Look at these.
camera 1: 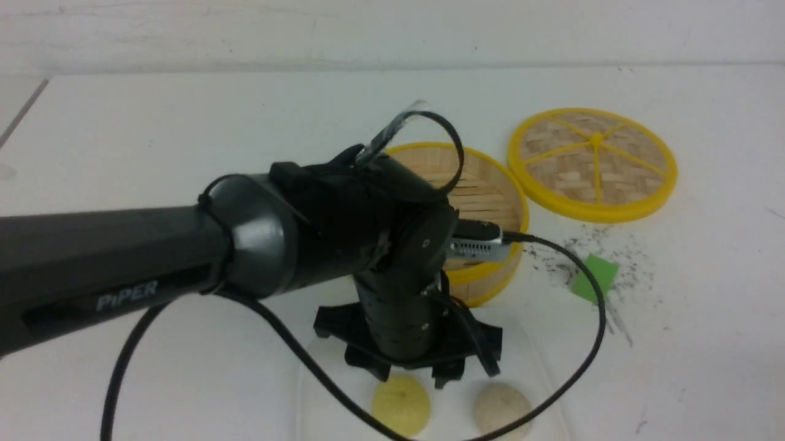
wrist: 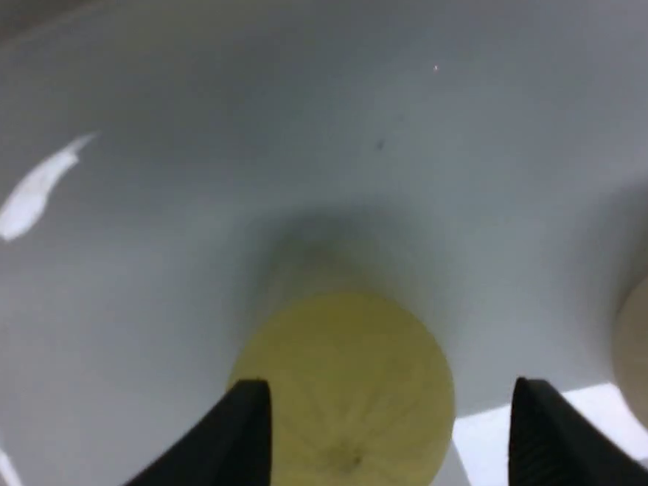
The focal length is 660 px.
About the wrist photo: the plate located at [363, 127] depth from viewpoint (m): 0.15
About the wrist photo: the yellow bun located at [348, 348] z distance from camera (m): 0.13
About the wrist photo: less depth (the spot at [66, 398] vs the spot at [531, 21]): spot at [531, 21]
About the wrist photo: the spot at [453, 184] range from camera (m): 0.16
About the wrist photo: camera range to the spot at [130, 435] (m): 0.17
